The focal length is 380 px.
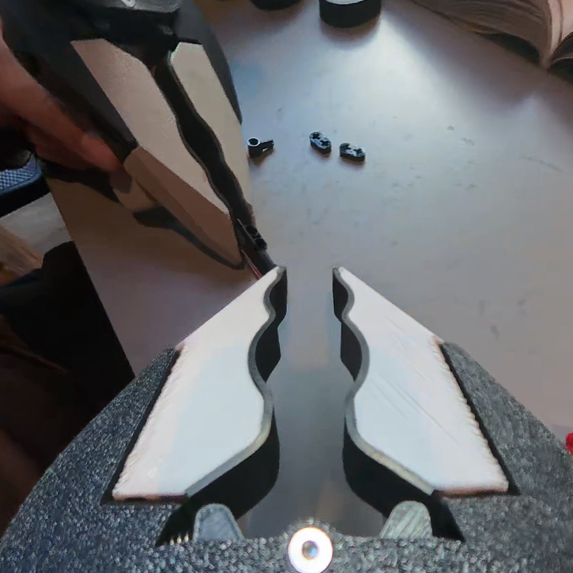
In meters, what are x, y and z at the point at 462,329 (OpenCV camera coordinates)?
(0.079, 0.020, 0.160)

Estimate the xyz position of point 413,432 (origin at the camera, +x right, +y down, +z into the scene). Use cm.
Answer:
(2.5, 2.9, 7.0)

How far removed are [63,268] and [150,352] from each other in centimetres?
21.5

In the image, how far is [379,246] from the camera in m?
0.187

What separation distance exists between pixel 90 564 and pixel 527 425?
79mm

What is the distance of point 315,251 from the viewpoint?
193mm

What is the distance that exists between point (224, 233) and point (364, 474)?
132 millimetres

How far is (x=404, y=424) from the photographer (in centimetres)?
7.2

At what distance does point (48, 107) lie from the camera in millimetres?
178

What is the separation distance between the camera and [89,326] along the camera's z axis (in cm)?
30.7

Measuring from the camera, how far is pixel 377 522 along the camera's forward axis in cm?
13.4

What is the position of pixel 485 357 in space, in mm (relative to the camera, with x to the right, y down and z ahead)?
(86, 31, 153)

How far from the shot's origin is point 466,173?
0.643 feet

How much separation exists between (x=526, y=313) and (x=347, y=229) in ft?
0.304

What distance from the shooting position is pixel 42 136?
8.28 inches

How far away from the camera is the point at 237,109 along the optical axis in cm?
19.8
